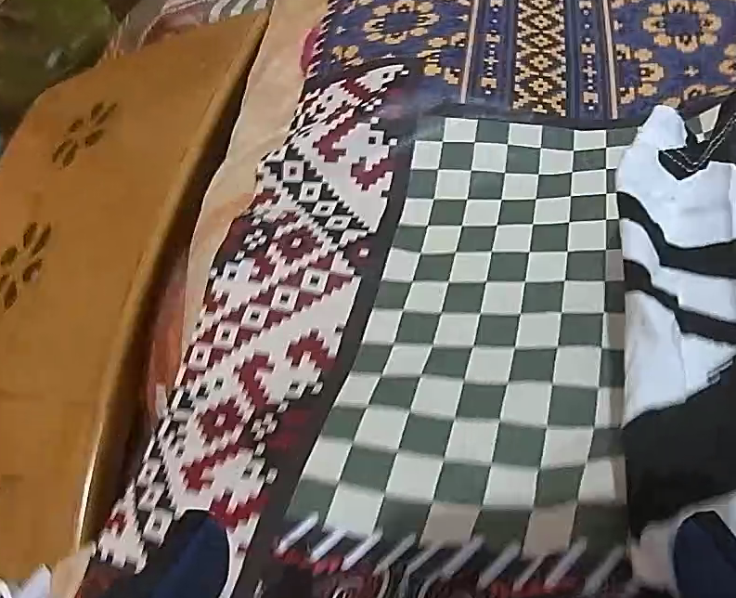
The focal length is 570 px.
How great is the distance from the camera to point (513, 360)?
0.185m

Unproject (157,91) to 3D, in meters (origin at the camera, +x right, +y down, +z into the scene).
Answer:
(-0.183, -0.179, 0.444)

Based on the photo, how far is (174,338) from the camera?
326 mm

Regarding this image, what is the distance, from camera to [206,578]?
9.5 cm

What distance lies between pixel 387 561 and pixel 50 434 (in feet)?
0.837

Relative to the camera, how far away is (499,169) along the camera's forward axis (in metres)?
0.242

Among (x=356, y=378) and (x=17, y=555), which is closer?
(x=356, y=378)

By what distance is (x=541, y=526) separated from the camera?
0.457 feet

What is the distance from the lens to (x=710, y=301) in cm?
12.2

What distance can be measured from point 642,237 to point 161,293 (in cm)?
28.6

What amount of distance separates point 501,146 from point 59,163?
0.400m

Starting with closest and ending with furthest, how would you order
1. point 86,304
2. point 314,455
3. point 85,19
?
point 314,455 → point 86,304 → point 85,19

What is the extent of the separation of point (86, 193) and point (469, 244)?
0.324 meters

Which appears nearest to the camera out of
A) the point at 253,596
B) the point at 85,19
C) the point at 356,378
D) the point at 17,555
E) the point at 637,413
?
the point at 637,413

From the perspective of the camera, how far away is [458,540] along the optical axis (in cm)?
14.5

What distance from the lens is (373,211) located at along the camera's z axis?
248mm

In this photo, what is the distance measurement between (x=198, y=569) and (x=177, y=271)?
10.96 inches

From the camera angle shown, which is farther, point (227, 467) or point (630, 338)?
point (227, 467)

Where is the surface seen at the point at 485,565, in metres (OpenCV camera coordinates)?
(0.030, 0.070, 0.136)

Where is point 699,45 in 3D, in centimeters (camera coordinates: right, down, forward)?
(16.0, -13.4, 23.3)

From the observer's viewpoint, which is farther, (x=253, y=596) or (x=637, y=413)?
(x=253, y=596)

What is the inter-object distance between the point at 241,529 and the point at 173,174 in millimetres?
277

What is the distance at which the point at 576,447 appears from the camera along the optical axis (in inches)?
6.12
